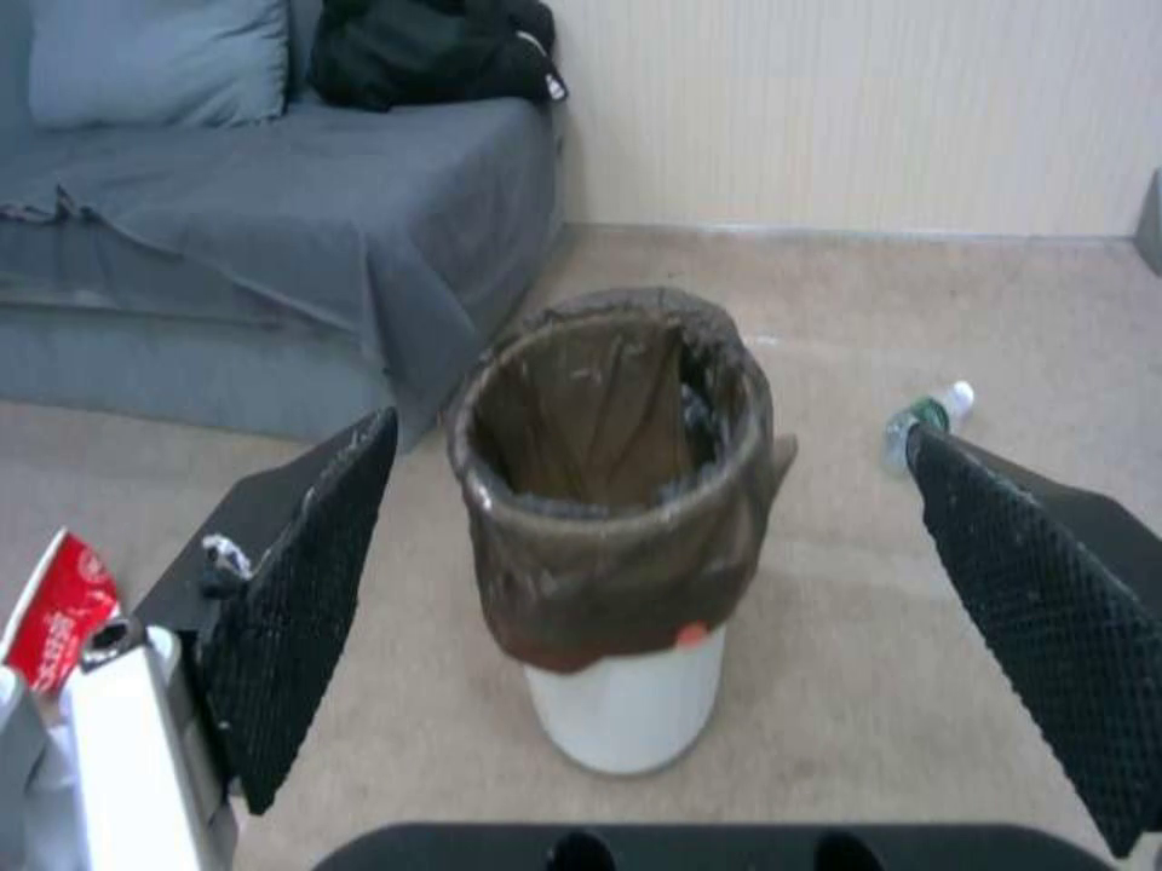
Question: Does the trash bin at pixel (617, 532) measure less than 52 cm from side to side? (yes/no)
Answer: yes

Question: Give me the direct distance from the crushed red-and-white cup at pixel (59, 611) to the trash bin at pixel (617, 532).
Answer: 70.2 cm

